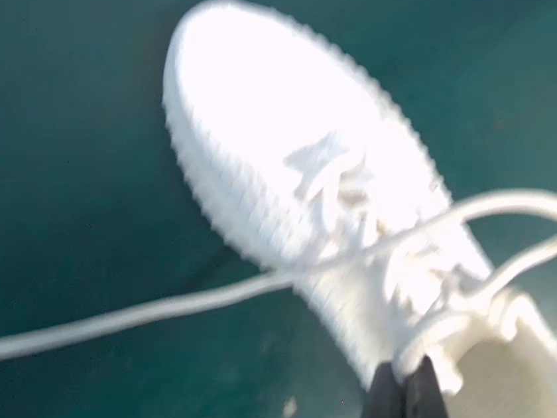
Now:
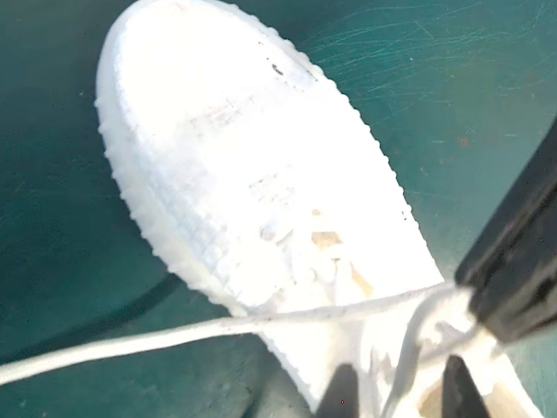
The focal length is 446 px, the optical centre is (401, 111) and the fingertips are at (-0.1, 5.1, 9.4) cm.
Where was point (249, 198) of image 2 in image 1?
[287, 168]
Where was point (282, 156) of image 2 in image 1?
[313, 133]
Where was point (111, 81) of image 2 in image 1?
[173, 78]
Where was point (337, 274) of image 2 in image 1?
[363, 226]
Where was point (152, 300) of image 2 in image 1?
[213, 270]
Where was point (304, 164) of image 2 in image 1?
[333, 138]
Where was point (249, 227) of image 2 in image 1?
[285, 188]
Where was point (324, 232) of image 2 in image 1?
[351, 190]
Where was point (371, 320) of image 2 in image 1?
[392, 263]
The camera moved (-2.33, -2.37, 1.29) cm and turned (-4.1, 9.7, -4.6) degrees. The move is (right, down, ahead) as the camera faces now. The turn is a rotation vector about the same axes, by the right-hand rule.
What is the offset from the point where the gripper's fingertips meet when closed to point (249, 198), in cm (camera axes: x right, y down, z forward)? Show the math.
In image 1: (287, 168)
Lens distortion: small
Corrected for the turn = (287, 168) rotated by (4.1, -9.7, 4.6) degrees = (200, 125)
Disparity in y = 125 − 198 = -73 px
Pixels from centre = 125 − 111 = 14 px
Depth = (focal length × move down − pixels from centre × move ahead) / disparity = (446 × (-2.37) − 14 × 1.29) / (-73) = (-1057.02 − 18.06) / (-73) = -1075.08 / (-73) = 14.7 cm
Right of the camera ≈ -5.0 cm
Down from the camera ≈ 2.7 cm
From the fingertips = (right, down, depth) − fingertips = (-5.0, 2.7, 14.7) − (-0.1, 5.1, 9.4) = (-4.9, -2.4, 5.3) cm
If I closed now, would that point be between the fingertips? no
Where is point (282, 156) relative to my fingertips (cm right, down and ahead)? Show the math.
In image 1: (313, 133)
Lens distortion: small
Corrected for the turn = (313, 133) rotated by (4.1, -9.7, 4.6) degrees = (231, 91)
Disparity in y = 91 − 156 = -65 px
Pixels from centre = 91 − 111 = -20 px
Depth = (focal length × move down − pixels from centre × move ahead) / disparity = (446 × (-2.37) − (-20) × 1.29) / (-65) = (-1057.02 − (-25.8)) / (-65) = -1031.22 / (-65) = 15.9 cm
Right of the camera = (x − centre x) × depth / focal length = (282 − 401) × 15.9 / 446 = -4.2 cm
Down from the camera = (y − centre y) × depth / focal length = (156 − 111) × 15.9 / 446 = 1.6 cm
From the fingertips = (right, down, depth) − fingertips = (-4.2, 1.6, 15.9) − (-0.1, 5.1, 9.4) = (-4.1, -3.5, 6.5) cm
If I closed now, would that point be between the fingertips? no
